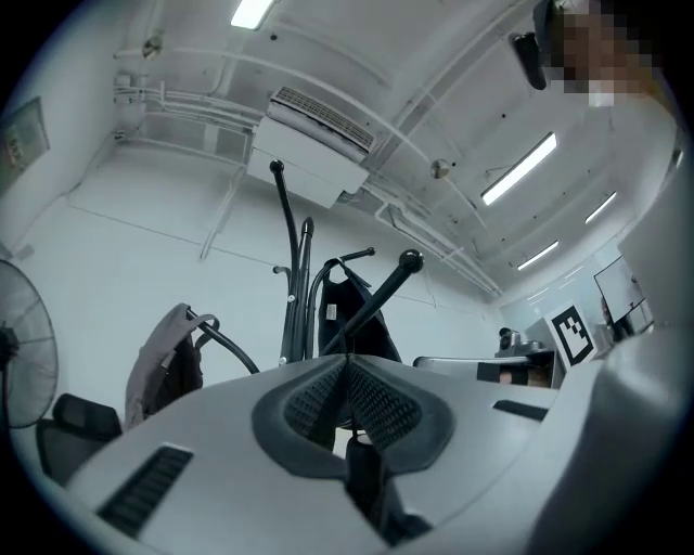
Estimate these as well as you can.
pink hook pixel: no pink hook in view
